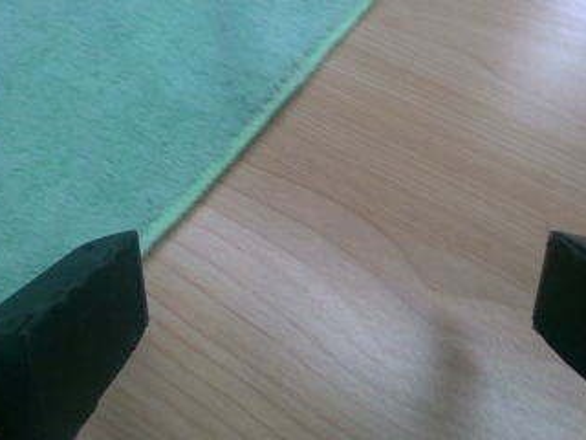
How far apart are point (458, 239) and the cloth seen at (81, 99) in real space, point to point (m)? Use a full sentence.
Point (458, 239) and the cloth seen at (81, 99) sit about 0.158 meters from each other.
Estimate depth: the cloth seen at (81, 99). Report lengths in m. Use a full sentence.
The distance between the lens and the cloth seen at (81, 99) is 0.166 meters.
From where this photo was taken, how far away is point (211, 123) (m)? Use a full sentence.
From the lens, point (211, 123) is about 0.159 meters away.
Let me know whether point (458, 239) is farther from the camera than 0.1 meters. Answer yes or no.
yes
How far does point (88, 164) sit from point (561, 121) (m)? Use a full sentence.
The estimated distance from point (88, 164) to point (561, 121) is 0.185 meters.
Say the depth of point (94, 19). Report lengths in m. Use a full sentence.
The camera depth at point (94, 19) is 0.191 meters.
Distance of point (88, 164) from the lens (m)? Use a full sentence.
From where the picture was taken, point (88, 164) is about 0.150 meters away.
